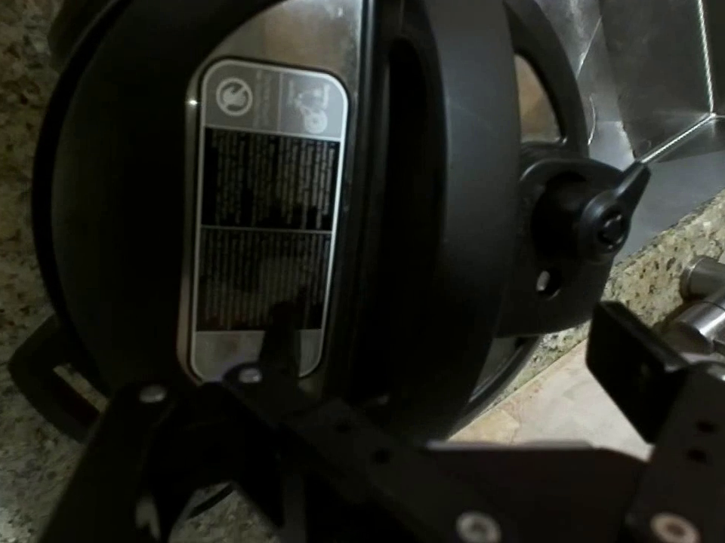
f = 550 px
(1) So is the handle near <477, 211> further from the camera than 400 millimetres, would you say? Write 1 for yes and 0 for no.
Solution: 0
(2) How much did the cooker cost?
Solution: I can't tell its price from the photo.
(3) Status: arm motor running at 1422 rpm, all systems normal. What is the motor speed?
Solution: 1422 rpm
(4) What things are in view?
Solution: A black lidded cooker with a label, a speckled stone counter, part of a metal sink, some metal fixtures and black gripper parts.
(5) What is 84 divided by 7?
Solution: It's 12
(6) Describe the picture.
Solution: A close view from above shows a black cooker's lid with a warning label, on a speckled counter beside a metal sink, with black gripper parts in the foreground.
